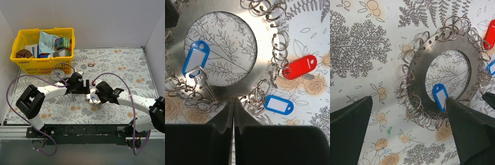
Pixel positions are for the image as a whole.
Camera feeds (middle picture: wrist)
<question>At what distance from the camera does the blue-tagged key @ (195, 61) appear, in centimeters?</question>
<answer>16.4</answer>
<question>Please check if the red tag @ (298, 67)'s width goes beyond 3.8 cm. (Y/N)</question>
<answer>N</answer>
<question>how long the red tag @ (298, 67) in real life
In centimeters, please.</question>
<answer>4.9</answer>
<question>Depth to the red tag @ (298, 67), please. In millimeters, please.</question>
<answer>175</answer>
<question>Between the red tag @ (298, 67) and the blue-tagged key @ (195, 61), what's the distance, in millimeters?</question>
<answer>132</answer>
